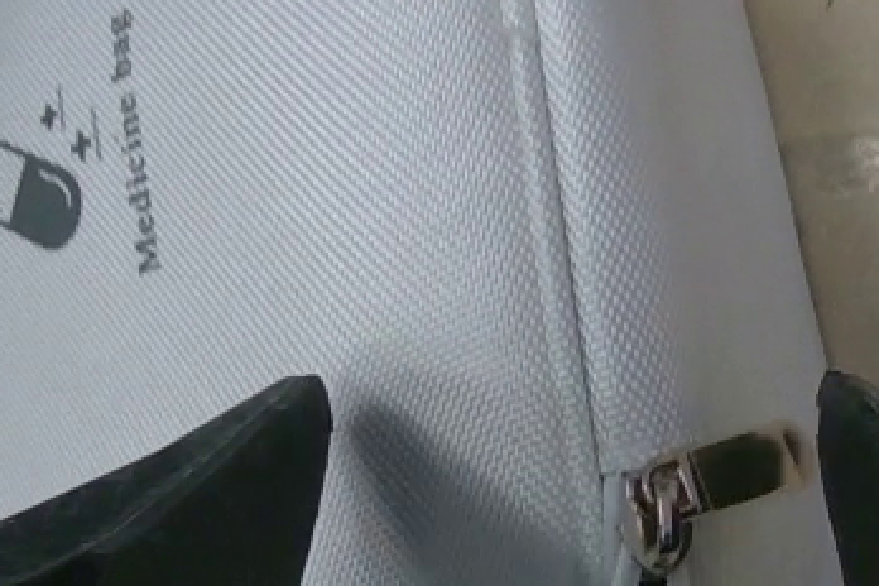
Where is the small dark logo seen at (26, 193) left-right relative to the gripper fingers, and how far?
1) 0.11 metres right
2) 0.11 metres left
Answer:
2) 0.11 metres left
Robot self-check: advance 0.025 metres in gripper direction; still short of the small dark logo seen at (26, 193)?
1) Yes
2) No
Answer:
1) Yes
